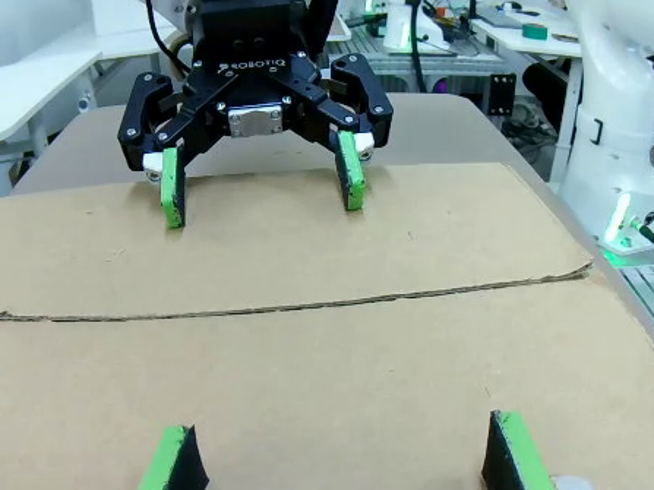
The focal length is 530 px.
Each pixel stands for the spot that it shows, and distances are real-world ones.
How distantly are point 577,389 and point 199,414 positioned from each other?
0.129 meters

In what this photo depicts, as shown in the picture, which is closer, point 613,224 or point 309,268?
point 309,268

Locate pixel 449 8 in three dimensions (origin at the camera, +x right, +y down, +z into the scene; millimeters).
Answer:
(507, -969, 1993)

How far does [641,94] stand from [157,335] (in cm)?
63.9

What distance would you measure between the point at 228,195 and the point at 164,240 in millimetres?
52

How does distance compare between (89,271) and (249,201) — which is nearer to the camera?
(89,271)

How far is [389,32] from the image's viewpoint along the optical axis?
5.177 feet

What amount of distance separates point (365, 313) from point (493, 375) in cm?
5.9

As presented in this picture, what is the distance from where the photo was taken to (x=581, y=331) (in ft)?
0.623

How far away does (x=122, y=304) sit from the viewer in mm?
213

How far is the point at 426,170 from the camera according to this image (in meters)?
0.313

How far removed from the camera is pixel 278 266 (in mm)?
234

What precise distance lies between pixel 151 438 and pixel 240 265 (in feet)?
0.323

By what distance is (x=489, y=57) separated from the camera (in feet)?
5.313

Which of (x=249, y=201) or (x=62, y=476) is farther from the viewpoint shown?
(x=249, y=201)

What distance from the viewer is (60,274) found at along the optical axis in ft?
0.756

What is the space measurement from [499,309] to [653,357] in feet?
0.220

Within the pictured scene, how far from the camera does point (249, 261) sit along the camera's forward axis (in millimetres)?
238

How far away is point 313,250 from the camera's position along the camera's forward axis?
0.801 ft

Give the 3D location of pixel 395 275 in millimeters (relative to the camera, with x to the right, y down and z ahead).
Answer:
(30, 13, 231)

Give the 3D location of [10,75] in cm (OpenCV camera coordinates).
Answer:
(-70.8, -39.5, 101.7)

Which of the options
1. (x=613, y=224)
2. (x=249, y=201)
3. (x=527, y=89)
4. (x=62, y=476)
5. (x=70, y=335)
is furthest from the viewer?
(x=527, y=89)

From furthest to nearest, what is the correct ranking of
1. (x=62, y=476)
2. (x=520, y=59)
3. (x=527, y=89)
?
(x=527, y=89), (x=520, y=59), (x=62, y=476)
